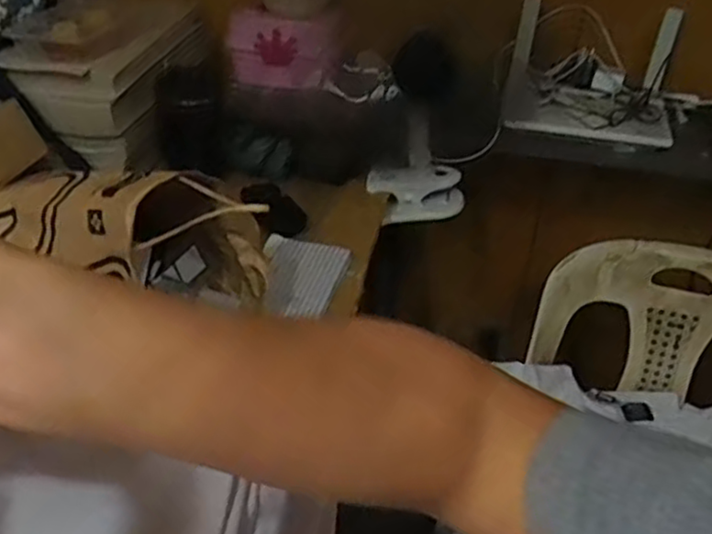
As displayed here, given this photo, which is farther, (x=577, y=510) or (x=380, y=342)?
(x=380, y=342)

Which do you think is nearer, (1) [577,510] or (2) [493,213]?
(1) [577,510]

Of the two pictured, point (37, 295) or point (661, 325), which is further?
point (661, 325)

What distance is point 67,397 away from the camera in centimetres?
20.3

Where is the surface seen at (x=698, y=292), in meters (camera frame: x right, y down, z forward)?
(0.498, 0.037, 1.035)

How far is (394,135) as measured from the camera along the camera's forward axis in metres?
0.966

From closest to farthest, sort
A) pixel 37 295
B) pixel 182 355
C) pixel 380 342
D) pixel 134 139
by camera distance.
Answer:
1. pixel 37 295
2. pixel 182 355
3. pixel 380 342
4. pixel 134 139

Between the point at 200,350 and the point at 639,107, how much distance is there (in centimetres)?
95.7

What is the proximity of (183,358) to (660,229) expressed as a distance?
114.7 centimetres

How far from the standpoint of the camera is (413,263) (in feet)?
4.364

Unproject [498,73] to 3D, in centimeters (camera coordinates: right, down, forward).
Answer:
(21.3, -28.8, 106.3)

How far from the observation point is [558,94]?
1.034m

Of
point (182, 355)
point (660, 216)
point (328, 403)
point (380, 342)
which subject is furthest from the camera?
point (660, 216)

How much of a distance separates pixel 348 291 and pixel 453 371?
516 millimetres

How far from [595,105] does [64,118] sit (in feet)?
2.353

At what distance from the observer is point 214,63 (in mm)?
1093

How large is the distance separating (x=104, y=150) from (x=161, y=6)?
298 millimetres

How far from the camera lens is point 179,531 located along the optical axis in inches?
14.71

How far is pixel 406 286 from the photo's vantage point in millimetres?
1366

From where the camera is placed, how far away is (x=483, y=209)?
3.995ft

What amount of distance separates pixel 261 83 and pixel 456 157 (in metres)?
0.317

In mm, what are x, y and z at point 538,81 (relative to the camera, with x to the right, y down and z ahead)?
(271, -276, 1060)

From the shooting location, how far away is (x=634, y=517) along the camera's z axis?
0.788ft
